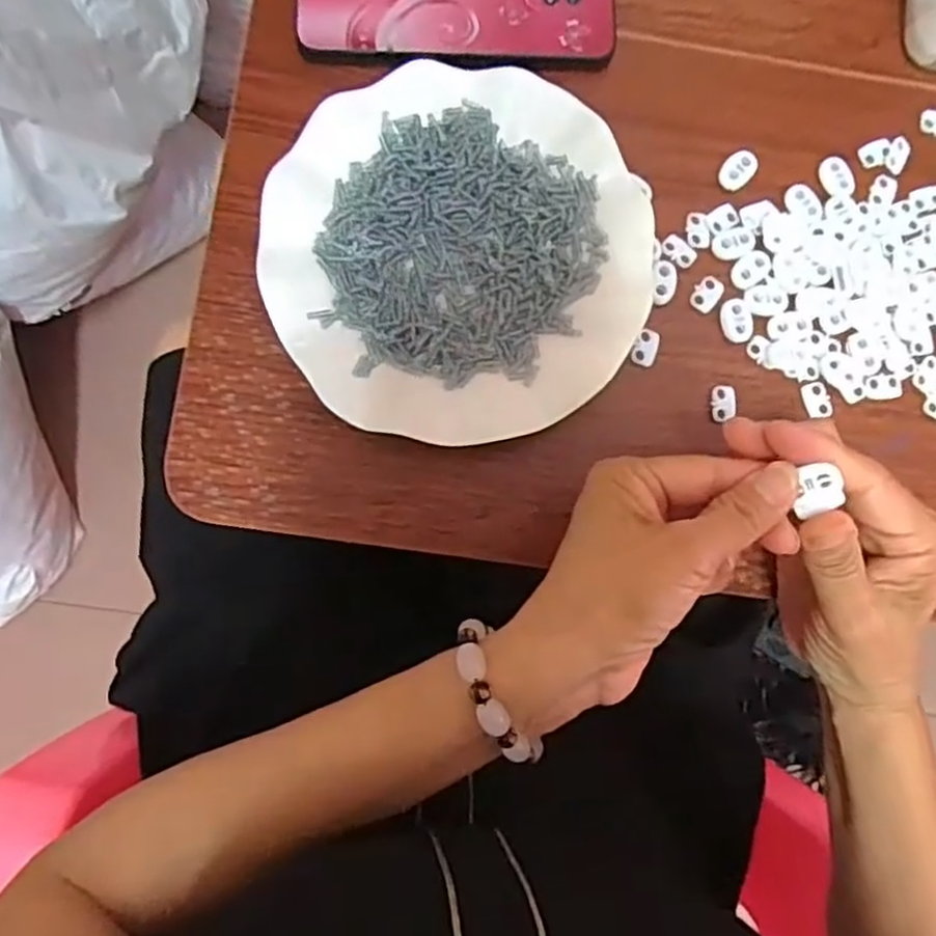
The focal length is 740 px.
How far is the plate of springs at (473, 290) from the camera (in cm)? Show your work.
Opposite edges: (255, 257), (653, 257)
Actual size ≈ 19.6 cm
Size in pixels = 653 − 255 = 398 px
Distance from the camera = focal length × actual size ÷ size in pixels = 740 × 19.6 ÷ 398 = 36.4 cm
